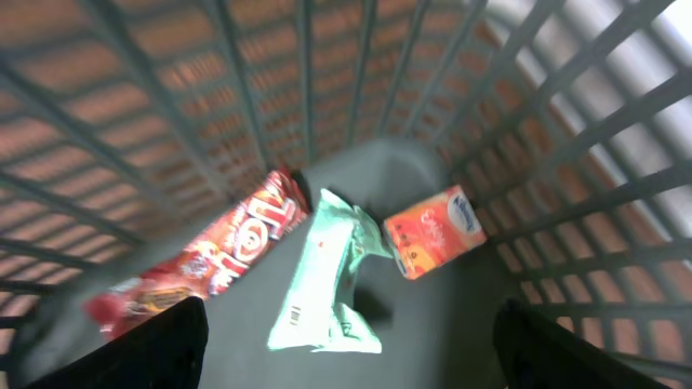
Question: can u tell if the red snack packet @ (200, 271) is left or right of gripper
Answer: left

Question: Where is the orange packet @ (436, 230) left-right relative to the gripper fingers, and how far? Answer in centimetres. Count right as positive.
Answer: +7.0

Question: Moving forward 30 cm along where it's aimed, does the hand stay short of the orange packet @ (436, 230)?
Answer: no

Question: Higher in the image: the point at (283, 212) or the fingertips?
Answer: the point at (283, 212)

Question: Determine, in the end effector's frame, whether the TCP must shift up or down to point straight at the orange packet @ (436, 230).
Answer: down

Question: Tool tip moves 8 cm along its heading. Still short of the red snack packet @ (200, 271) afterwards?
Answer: yes

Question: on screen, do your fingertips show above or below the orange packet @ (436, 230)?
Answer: below

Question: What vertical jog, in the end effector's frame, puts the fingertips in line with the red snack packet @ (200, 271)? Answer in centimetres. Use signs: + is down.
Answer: +9.4

